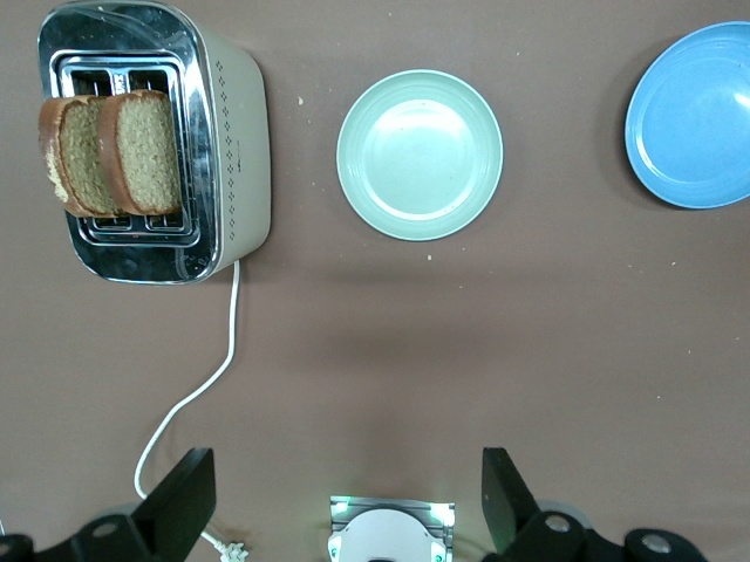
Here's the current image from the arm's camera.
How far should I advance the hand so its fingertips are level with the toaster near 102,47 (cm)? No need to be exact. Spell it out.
twenty-four centimetres
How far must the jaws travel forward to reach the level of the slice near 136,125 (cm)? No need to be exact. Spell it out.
twenty-three centimetres
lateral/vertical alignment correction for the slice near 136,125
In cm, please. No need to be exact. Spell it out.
left: nineteen centimetres, up: eighteen centimetres
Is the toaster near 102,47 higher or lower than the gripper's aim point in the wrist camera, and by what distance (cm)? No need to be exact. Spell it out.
up: twenty-five centimetres
